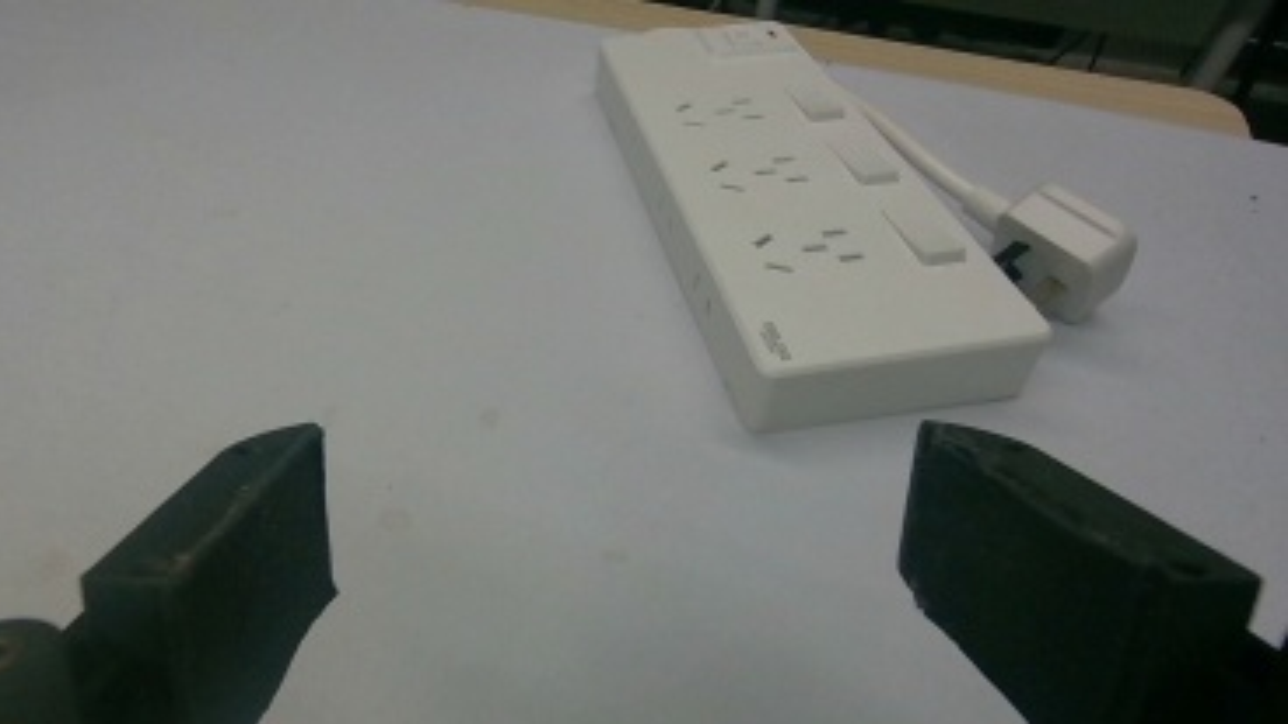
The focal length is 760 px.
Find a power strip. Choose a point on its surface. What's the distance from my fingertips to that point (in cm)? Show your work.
Where the fingertips would meet: at (604, 463), depth ≈ 11.2 cm
Power strip: at (862, 316), depth ≈ 21.6 cm
Ahead = object depth - fingertip depth = 21.6 - 11.2 = 10.4 cm
Right of the fingertips ≈ 8.2 cm
Down from the fingertips ≈ -3.6 cm
Total distance = sqrt(ahead^2 + right^2 + down^2) = sqrt(10.4^2 + 8.2^2 + (-3.6)^2) = 13.7 cm
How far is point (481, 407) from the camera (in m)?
0.229
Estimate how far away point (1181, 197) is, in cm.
29.3
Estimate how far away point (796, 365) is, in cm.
20.5
